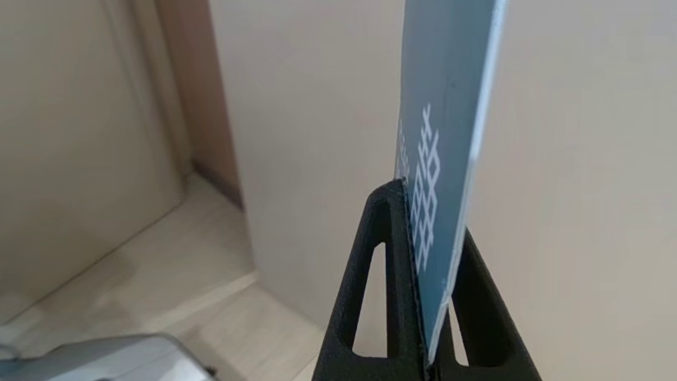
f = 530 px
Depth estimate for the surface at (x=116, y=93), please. The surface at (x=116, y=93) lies at roughly 36.1 inches from the camera.
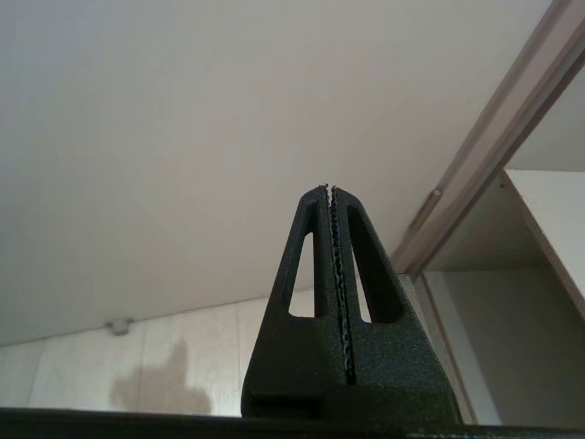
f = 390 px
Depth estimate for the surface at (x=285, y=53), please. The surface at (x=285, y=53) lies at roughly 16.8 inches from the camera.
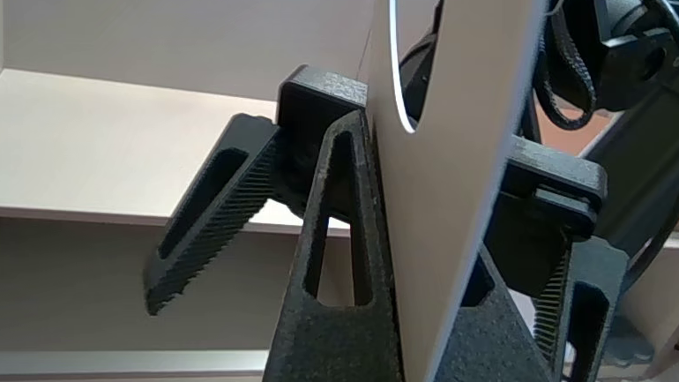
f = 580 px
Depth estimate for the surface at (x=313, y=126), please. The surface at (x=313, y=126) lies at roughly 8.0 inches from the camera.
